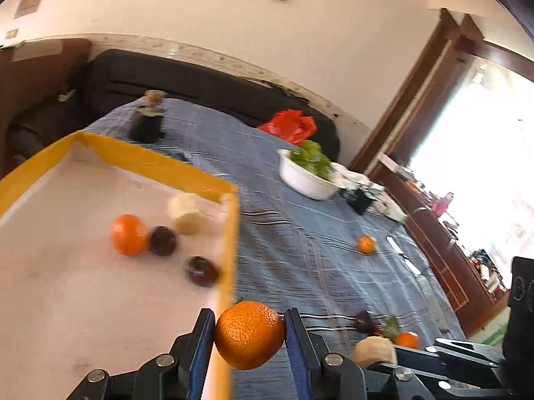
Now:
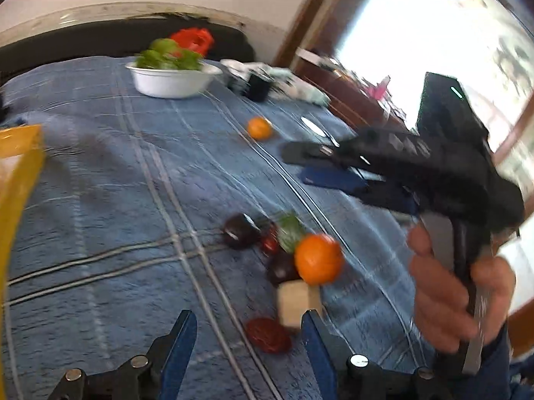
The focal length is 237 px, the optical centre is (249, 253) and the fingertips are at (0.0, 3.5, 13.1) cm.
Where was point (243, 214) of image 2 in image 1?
[367, 312]
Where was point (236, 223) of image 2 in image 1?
[364, 316]
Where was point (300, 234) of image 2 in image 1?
[397, 331]
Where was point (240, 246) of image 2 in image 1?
[363, 330]
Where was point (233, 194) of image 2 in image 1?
[359, 296]
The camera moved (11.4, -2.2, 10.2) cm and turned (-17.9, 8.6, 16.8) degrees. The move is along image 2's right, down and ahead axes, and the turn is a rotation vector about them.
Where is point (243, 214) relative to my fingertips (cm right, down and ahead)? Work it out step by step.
In image 1: (367, 312)
Lens distortion: too large to triangulate
Estimated depth ≈ 17.9 cm
Right of the camera = (x - centre x) · depth / focal length = (243 - 249) · 17.9 / 237 = -0.5 cm
Down from the camera = (y - centre y) · depth / focal length = (214 - 253) · 17.9 / 237 = -2.9 cm
Offset = (right, down, depth) - fingertips = (-0.5, -2.9, 17.9) - (0.0, 3.5, 13.1) = (-0.5, -6.4, 4.8) cm
Between the fingers? no
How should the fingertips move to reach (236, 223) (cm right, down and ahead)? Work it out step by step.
In image 1: (364, 316)
Lens distortion: too large to triangulate
Estimated depth ≈ 17.6 cm
Right of the camera = (x - centre x) · depth / focal length = (236 - 249) · 17.6 / 237 = -1.0 cm
Down from the camera = (y - centre y) · depth / focal length = (223 - 253) · 17.6 / 237 = -2.2 cm
Offset = (right, down, depth) - fingertips = (-1.0, -2.2, 17.6) - (0.0, 3.5, 13.1) = (-1.0, -5.7, 4.5) cm
Between the fingers? no
